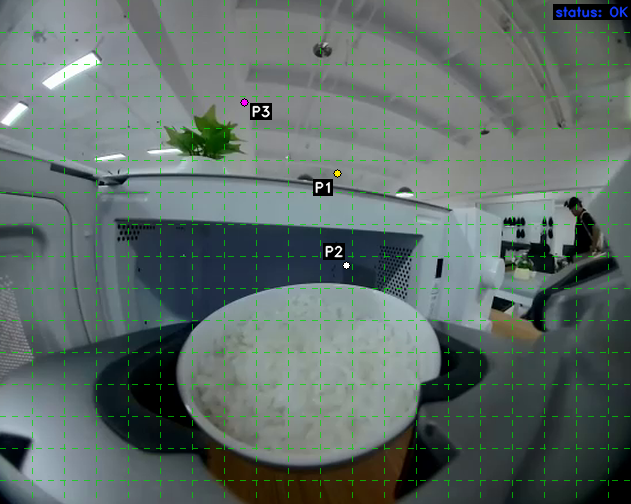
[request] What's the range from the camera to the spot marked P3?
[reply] approximately 223 centimetres
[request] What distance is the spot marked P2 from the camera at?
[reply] approximately 35 centimetres
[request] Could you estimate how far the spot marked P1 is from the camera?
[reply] approximately 519 centimetres
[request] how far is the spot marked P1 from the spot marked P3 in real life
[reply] approximately 352 centimetres
